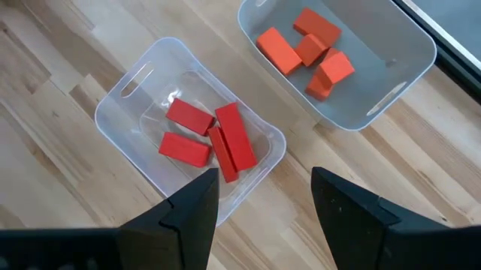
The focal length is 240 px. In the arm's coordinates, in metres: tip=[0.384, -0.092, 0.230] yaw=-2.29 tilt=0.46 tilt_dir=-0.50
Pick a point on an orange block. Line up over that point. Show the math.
Orange block: at (276, 49)
Where the gripper would land: (271, 163)
Gap right in the picture ~ 0.009 m
Gap up in the picture ~ 0.150 m
Picture right, in the arm's axes = (cos(yaw), sin(yaw)) = (cos(-2.29), sin(-2.29)) = (-0.659, -0.752)
Picture up, in the arm's axes = (-sin(yaw), cos(yaw)) = (0.752, -0.659)
Move = gap right * picture right + gap up * picture up = 0.009 * (-0.659, -0.752) + 0.150 * (0.752, -0.659) = (0.107, -0.106) m
Goal = tip + move = (0.384, -0.092) + (0.107, -0.106) = (0.491, -0.198) m
Length of the move = sqrt(0.107**2 + (-0.106)**2) = 0.151 m
Lined up before moving (within 0.02 m)? 0.151 >= 0.02, so no
